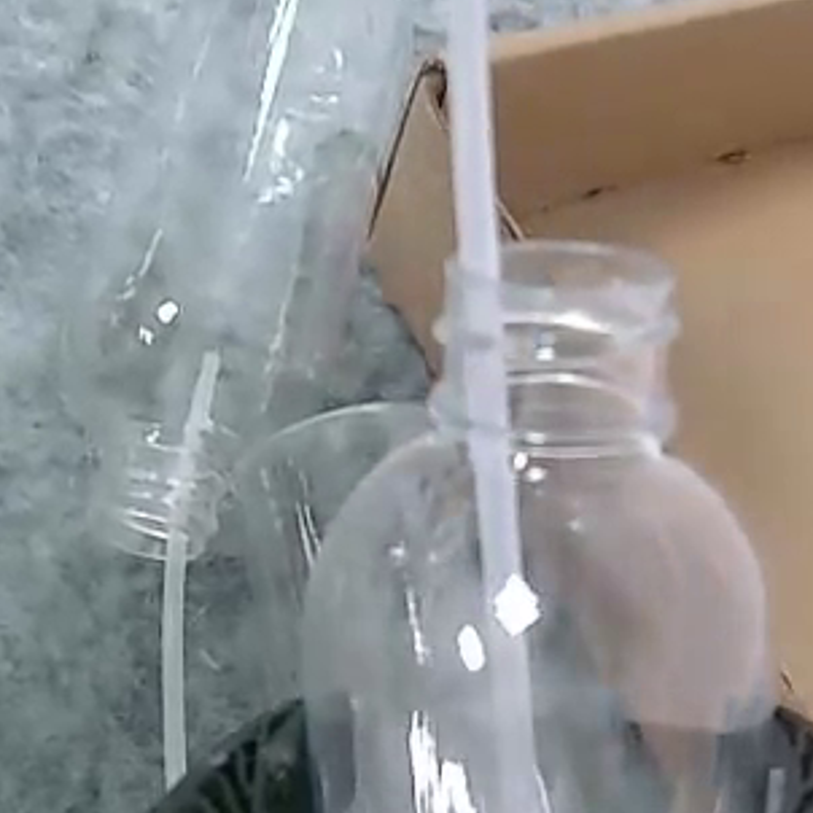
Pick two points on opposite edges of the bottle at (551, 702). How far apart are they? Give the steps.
True size ≈ 4.7 cm
Edges: (308, 702), (771, 702)
Apparent size = 771 - 308 = 463 px
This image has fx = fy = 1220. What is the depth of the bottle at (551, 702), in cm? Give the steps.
Distance from the camera = focal length * true size / apparent size = 1220 * 4.7 / 463 = 12.4 cm
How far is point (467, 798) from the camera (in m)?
0.12
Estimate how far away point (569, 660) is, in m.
0.12
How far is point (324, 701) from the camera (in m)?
0.12
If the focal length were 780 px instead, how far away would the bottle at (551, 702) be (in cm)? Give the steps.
Distance from the camera = focal length * true size / apparent size = 780 * 4.7 / 463 = 7.9 cm
